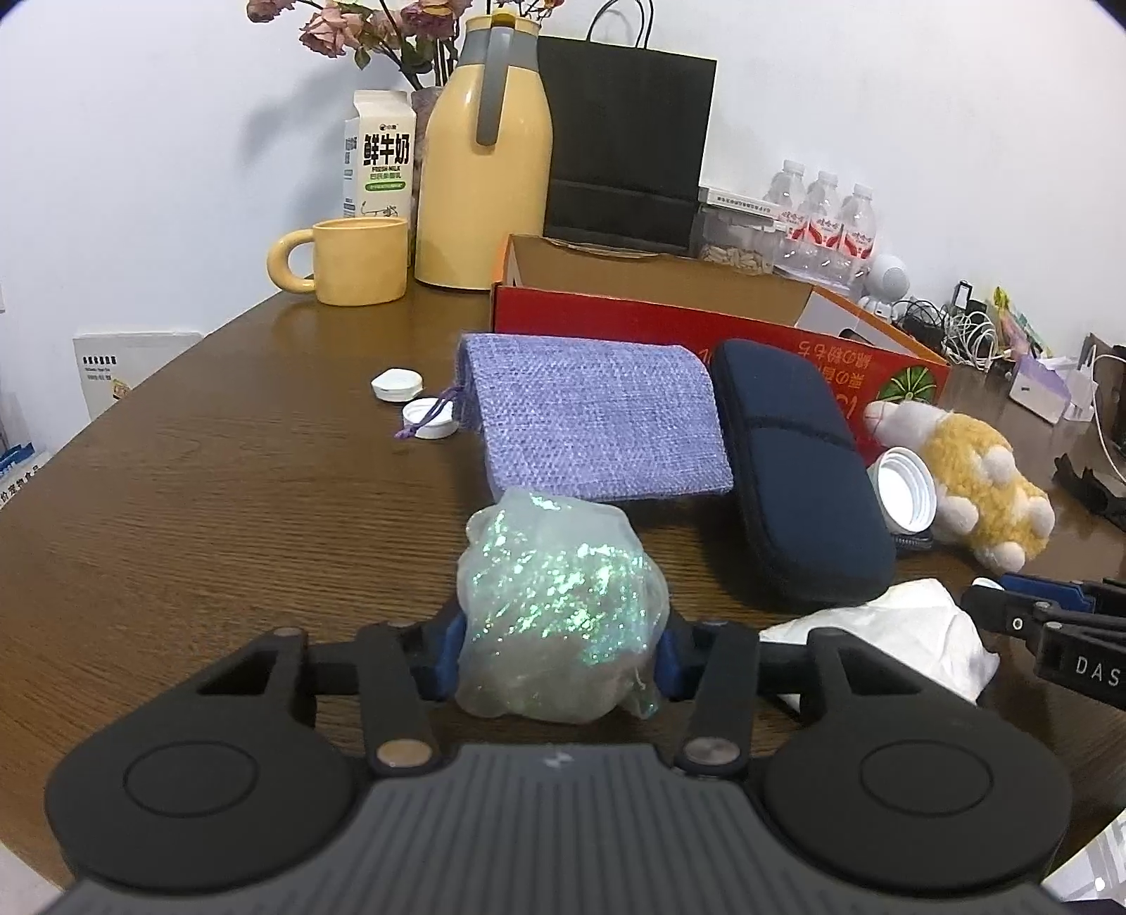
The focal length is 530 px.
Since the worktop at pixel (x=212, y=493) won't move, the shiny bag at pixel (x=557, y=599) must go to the left in the image to meet it.
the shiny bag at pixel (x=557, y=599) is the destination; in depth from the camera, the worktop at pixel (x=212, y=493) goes closer
